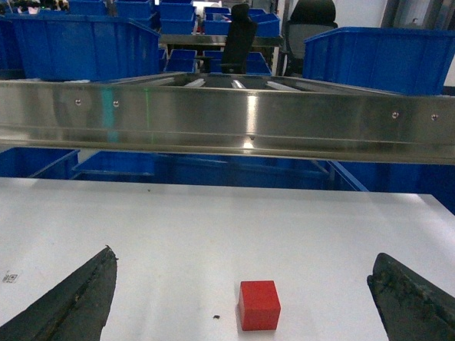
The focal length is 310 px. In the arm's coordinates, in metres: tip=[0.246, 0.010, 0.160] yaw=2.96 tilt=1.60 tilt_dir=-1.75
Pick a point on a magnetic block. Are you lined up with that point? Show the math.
Magnetic block: pixel (258, 304)
Going straight down, the gripper lands: below the picture
Gap right in the picture ≈ 0.034 m
Gap up in the picture ≈ 0.129 m
Picture right, in the arm's axes = (cos(yaw), sin(yaw)) = (cos(2.96), sin(2.96)) = (-0.984, 0.181)
Picture up, in the arm's axes = (-sin(yaw), cos(yaw)) = (-0.181, -0.984)
Move = gap right * picture right + gap up * picture up = 0.034 * (-0.984, 0.181) + 0.129 * (-0.181, -0.984) = (-0.057, -0.121) m
New position = tip + move = (0.246, 0.010) + (-0.057, -0.121) = (0.189, -0.111) m
Distance to move = sqrt((-0.057)^2 + (-0.121)^2) = 0.134 m
Lined up (within 0.02 m)? 0.134 >= 0.02, so no
